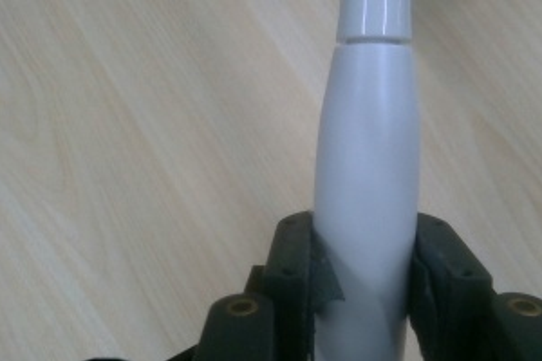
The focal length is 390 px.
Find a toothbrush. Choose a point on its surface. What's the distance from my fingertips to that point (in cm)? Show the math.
Where the fingertips would meet: at (353, 246), depth ~ 11.2 cm
Toothbrush: at (367, 159), depth ~ 8.1 cm
Forward = object depth - fingertip depth = 8.1 - 11.2 = -3.1 cm
Right of the fingertips ~ 0.0 cm
Down from the fingertips ~ -2.0 cm
Total distance = sqrt(forward**2 + right**2 + down**2) = sqrt((-3.1)**2 + 0.0**2 + (-2.0)**2) = 3.7 cm
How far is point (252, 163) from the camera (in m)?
0.198
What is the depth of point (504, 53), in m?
0.210
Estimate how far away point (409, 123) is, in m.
0.082
